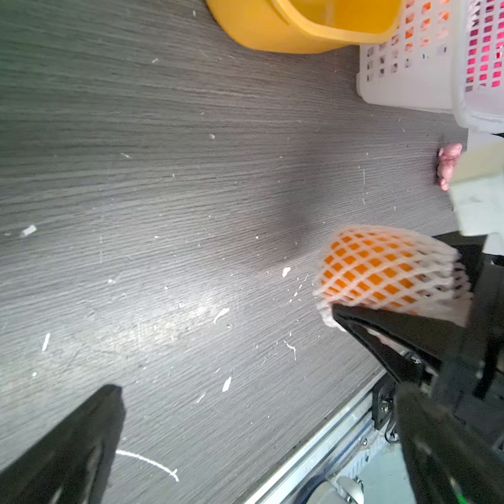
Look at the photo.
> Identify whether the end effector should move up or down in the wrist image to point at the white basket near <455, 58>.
up
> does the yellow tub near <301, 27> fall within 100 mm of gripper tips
no
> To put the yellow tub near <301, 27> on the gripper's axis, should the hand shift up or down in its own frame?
up
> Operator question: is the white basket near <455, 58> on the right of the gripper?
yes
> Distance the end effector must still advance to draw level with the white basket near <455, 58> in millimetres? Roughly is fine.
169 mm
